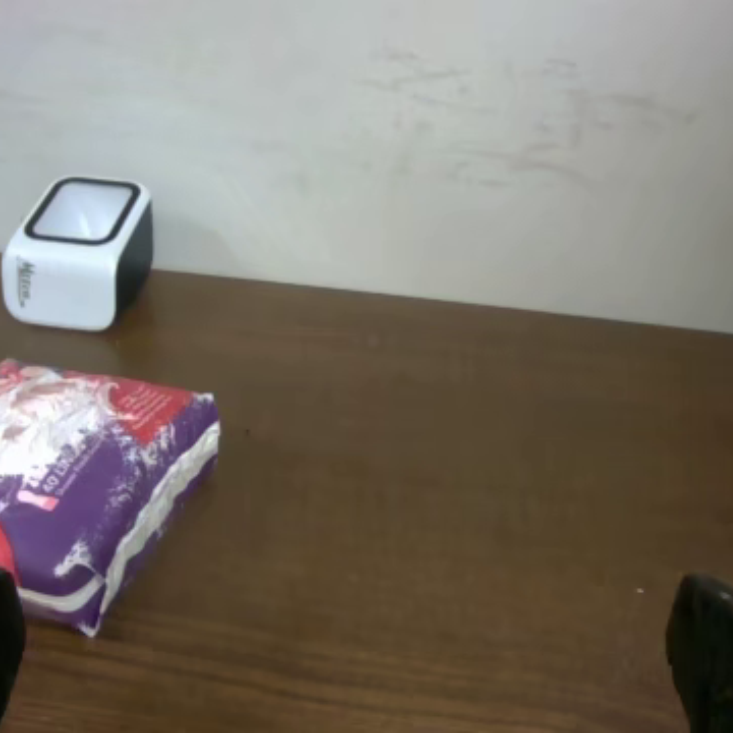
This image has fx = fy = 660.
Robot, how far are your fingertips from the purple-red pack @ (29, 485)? 0.221 meters
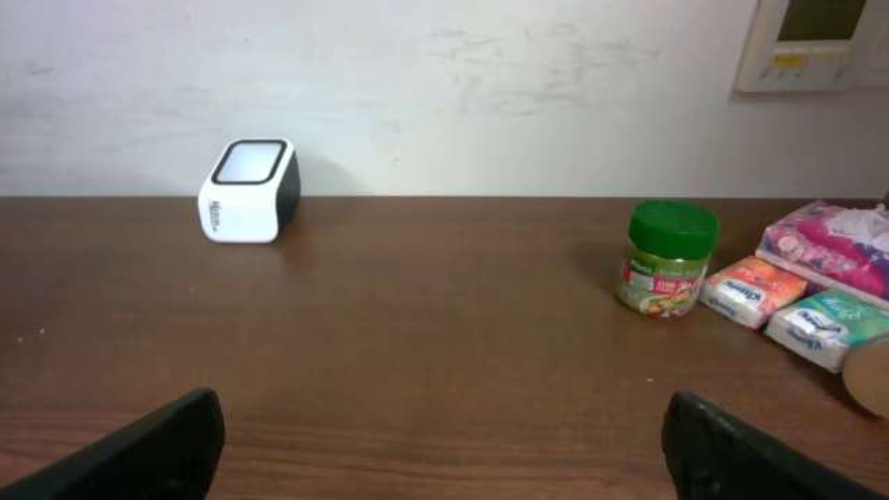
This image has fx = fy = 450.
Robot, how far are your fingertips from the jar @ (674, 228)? 0.318 meters
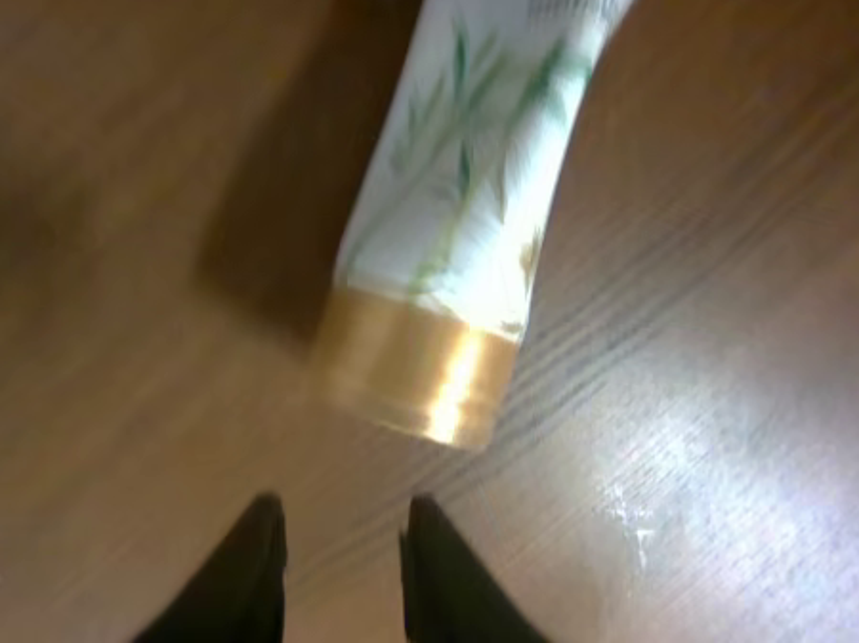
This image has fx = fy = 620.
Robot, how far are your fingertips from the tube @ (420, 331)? 0.055 meters
